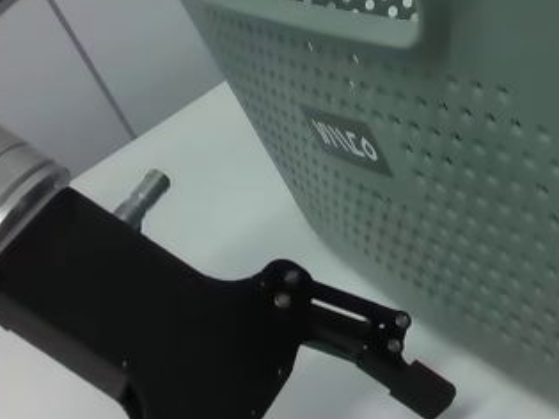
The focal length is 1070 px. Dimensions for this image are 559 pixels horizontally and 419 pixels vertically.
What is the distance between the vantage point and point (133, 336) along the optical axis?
0.322m

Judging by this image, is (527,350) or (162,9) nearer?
(527,350)

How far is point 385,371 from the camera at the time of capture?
379mm

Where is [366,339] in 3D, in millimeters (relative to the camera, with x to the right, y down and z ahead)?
(30, 45, 375)

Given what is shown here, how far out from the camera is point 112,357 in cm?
31.8

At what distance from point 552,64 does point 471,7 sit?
0.024 meters

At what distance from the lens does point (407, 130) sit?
32.6 cm

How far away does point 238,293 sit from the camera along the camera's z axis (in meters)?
0.341

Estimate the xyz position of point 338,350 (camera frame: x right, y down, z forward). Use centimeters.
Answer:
(2.0, 4.9, 37.7)

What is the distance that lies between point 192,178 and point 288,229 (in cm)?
12.9

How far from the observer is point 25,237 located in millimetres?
332

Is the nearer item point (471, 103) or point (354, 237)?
point (471, 103)

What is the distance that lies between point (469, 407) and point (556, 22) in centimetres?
20.1

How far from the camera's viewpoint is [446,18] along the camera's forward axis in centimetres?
26.0

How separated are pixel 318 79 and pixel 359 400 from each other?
0.138 m

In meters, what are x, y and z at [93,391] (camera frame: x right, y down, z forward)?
(-0.088, 0.086, 0.527)

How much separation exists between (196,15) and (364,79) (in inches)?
5.83

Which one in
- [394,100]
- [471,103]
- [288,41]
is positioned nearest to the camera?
[471,103]

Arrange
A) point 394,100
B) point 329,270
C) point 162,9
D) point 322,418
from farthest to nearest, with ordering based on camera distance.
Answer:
point 162,9
point 329,270
point 322,418
point 394,100

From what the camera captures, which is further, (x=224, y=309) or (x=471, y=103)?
(x=224, y=309)

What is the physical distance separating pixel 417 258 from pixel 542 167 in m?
0.117

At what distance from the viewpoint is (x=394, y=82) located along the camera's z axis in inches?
12.22

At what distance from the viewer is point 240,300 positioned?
0.340 meters
